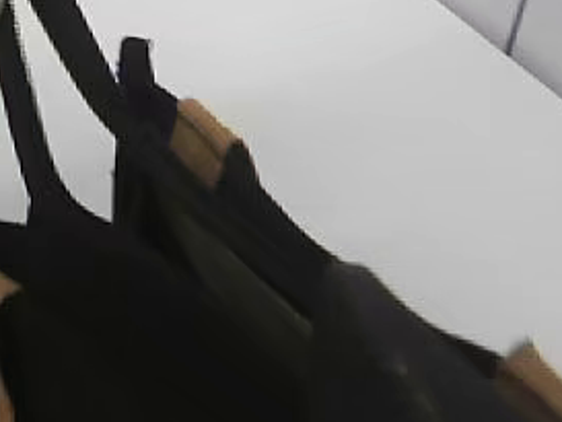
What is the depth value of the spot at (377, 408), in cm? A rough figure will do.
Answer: 10 cm or so.
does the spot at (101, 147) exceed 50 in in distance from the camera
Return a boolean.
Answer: false
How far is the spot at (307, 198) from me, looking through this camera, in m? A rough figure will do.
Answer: Depth: 0.58 m.
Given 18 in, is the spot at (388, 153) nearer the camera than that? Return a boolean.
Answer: false
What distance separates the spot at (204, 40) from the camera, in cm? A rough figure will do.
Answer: 67 cm from the camera.
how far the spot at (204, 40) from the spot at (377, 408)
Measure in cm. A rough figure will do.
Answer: It's about 59 cm.
